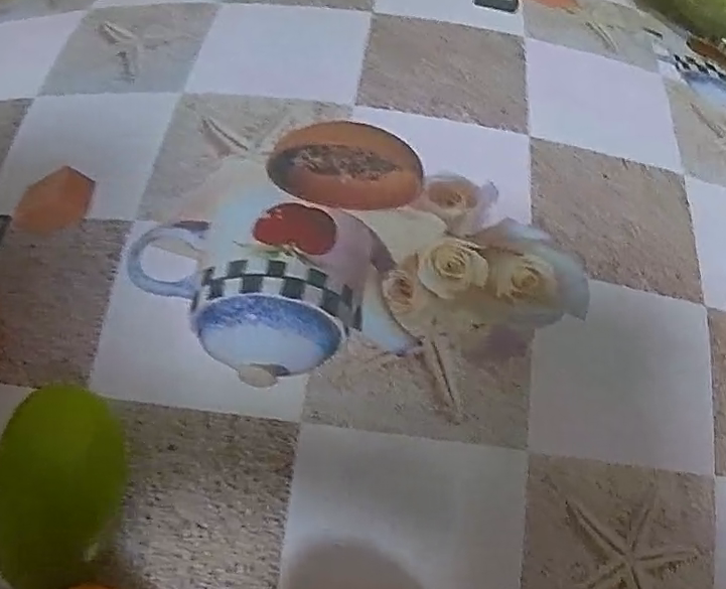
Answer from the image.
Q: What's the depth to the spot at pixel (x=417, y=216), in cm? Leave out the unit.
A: 20.7
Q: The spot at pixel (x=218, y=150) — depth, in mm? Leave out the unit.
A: 216
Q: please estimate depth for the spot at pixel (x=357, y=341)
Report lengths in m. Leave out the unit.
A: 0.185
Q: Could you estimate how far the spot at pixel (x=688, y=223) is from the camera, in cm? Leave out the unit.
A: 21.7
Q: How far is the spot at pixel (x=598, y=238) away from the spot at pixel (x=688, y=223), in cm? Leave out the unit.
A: 4.4
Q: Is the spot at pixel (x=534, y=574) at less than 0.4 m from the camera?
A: Yes.
